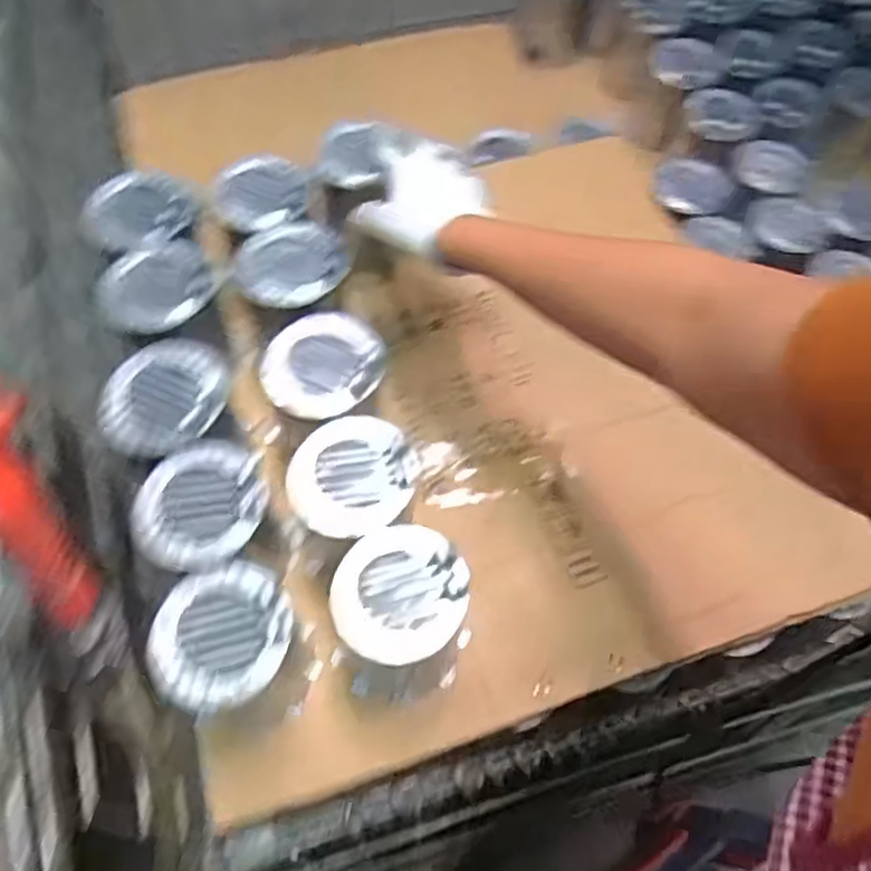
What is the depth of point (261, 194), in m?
0.678
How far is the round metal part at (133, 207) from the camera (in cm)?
66.5
